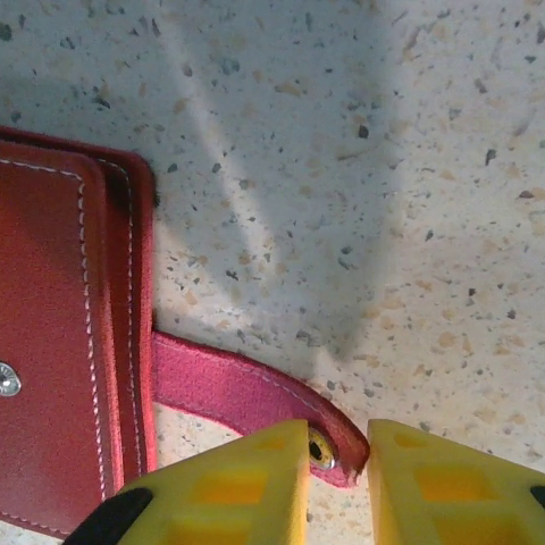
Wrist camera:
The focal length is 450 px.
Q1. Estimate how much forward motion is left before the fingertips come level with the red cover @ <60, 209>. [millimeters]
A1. about 9 mm

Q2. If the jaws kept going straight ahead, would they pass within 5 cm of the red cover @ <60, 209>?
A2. no

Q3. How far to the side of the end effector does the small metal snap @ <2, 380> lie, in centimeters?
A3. 7.7 cm to the left

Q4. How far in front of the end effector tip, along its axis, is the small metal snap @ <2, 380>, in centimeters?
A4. about 1.2 cm

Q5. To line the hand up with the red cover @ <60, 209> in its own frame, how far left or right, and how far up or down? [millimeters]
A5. 50 mm to the left, 48 mm up

